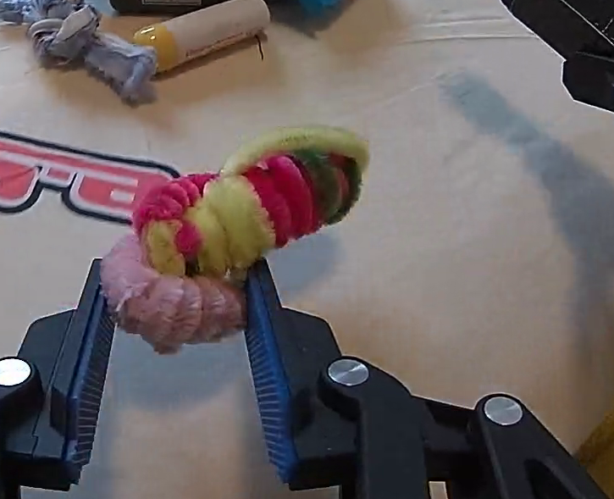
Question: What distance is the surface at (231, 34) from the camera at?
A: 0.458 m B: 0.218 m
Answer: B

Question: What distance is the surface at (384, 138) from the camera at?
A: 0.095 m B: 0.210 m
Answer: B

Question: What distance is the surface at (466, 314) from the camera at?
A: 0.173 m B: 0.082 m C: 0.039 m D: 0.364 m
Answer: A

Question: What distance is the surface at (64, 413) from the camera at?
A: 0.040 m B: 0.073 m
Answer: B

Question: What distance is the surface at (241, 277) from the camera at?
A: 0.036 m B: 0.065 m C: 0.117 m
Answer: C

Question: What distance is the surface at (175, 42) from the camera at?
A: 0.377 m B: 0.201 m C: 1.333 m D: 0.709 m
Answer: B

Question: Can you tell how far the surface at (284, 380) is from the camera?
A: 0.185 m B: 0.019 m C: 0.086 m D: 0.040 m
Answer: C

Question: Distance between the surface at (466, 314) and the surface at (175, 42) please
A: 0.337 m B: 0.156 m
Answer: B

